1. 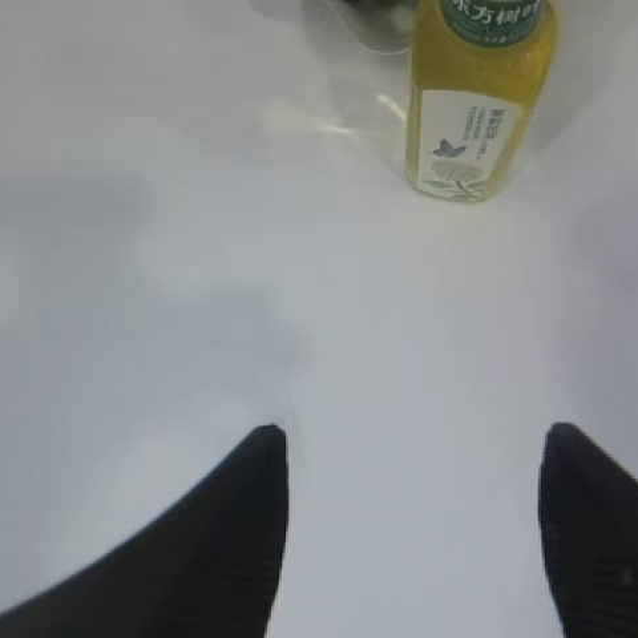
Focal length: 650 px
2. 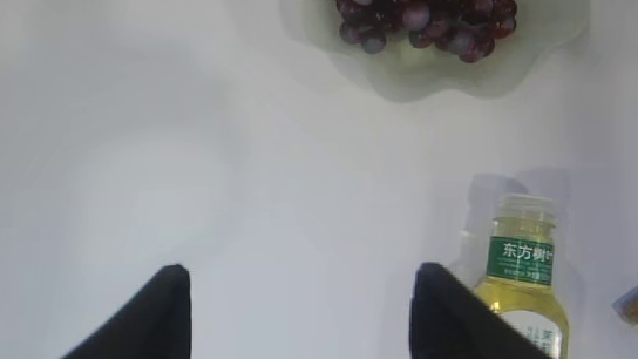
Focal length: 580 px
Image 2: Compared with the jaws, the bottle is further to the right in the image.
